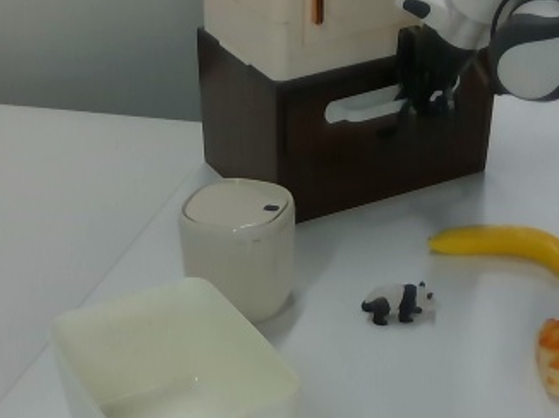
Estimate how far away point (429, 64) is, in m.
1.279
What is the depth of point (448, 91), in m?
1.310
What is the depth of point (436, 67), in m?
1.278
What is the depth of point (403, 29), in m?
1.340
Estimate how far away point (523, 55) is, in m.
1.087
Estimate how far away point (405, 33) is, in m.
1.340
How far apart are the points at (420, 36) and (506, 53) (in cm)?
19.5
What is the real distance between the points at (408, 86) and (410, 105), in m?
0.026
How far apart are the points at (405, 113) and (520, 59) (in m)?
0.313
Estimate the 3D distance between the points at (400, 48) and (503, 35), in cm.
26.9
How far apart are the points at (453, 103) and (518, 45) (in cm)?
22.8
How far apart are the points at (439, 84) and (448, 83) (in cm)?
1.1
